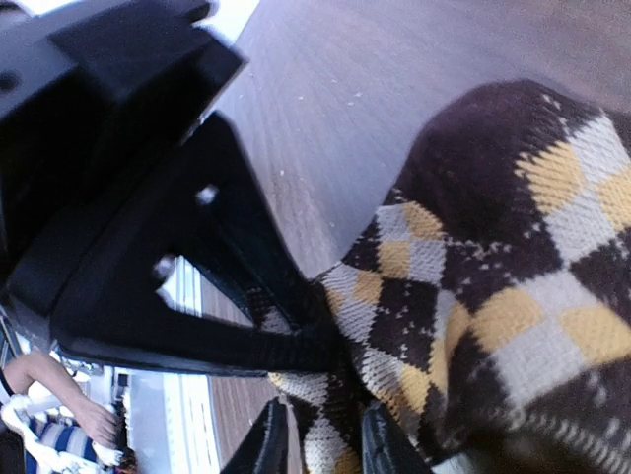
| measured depth of the surface at column 311, row 294 | 3.8 inches |
| depth of the surface at column 512, row 13 | 3.0 inches |
| the surface at column 414, row 211 depth from viewpoint | 3.4 inches |
| the surface at column 109, row 379 depth (from camera) | 29.8 inches |
